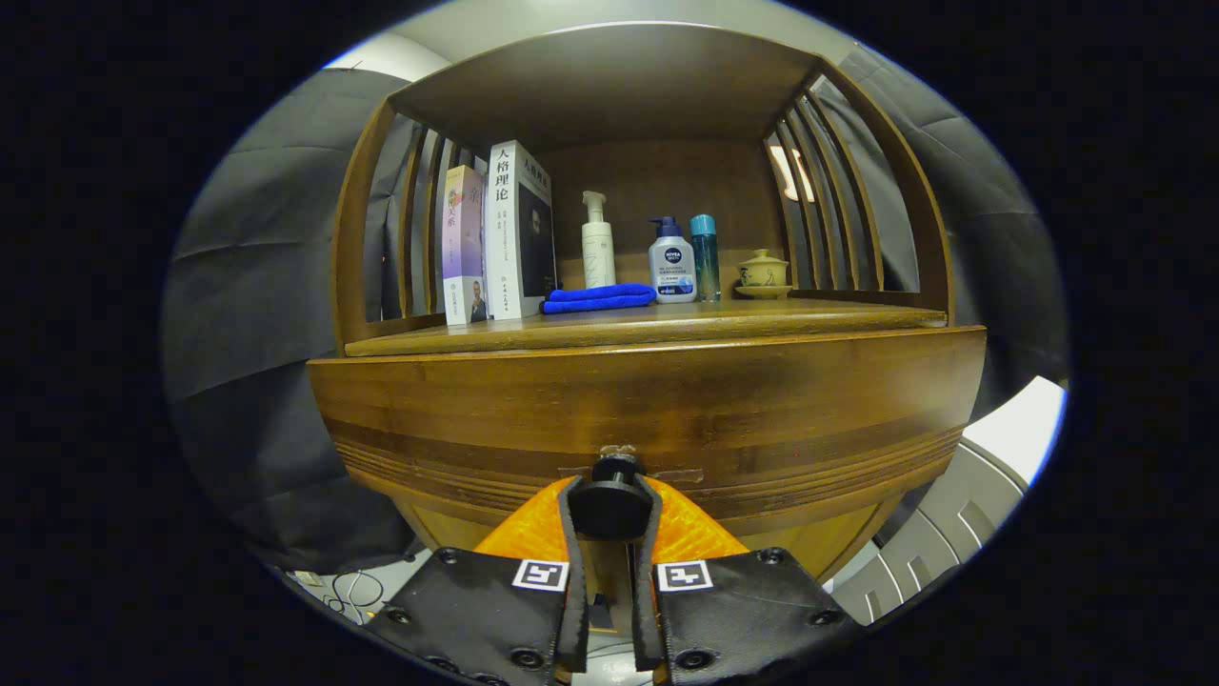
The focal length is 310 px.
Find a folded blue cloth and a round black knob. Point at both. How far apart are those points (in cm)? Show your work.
Folded blue cloth: at (598, 294), depth ≈ 36.6 cm
Round black knob: at (609, 508), depth ≈ 12.1 cm
Gap in the image plane ≈ 16.1 cm
Depth gap = 36.6 - 12.1 = 24.5 cm
Straight-line distance = √(gap in the image plane² + depth gap²) = √(16.1² + 24.5²) = 29.3 cm
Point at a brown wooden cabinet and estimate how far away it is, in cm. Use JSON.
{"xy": [648, 400], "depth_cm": 16.1}
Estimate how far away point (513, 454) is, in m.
0.17
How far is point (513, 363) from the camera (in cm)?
16.2
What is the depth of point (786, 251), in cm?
46.0
